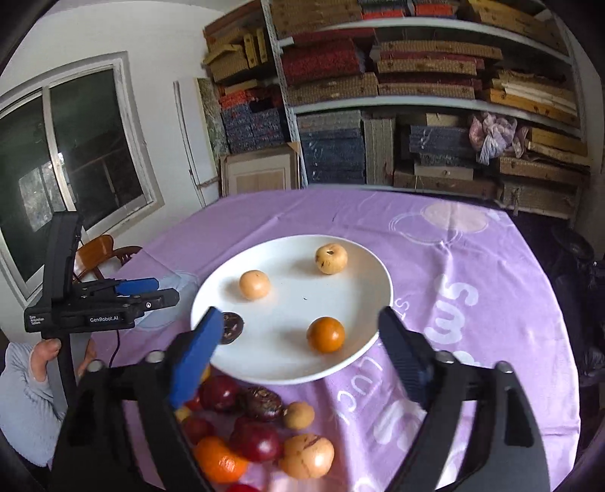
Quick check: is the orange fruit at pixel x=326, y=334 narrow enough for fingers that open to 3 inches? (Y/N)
Y
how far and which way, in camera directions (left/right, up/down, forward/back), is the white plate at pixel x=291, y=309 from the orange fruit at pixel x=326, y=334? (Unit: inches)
1.4 inches left, 0.1 inches up, 3.2 inches forward
